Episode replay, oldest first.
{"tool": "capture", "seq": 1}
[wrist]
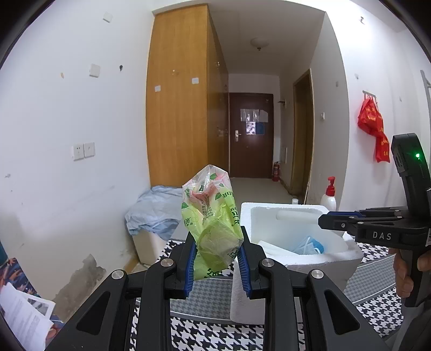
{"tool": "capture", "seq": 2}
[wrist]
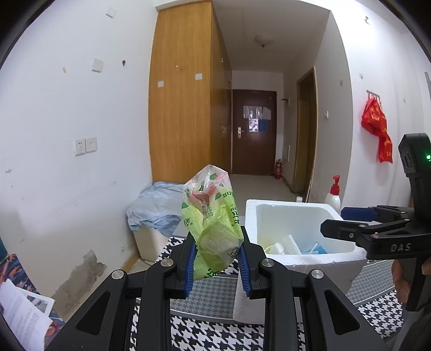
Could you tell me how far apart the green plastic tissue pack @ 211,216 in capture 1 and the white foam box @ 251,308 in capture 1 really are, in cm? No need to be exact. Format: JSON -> {"value_cm": 19}
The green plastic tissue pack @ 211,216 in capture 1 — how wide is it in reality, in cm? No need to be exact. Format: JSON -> {"value_cm": 4}
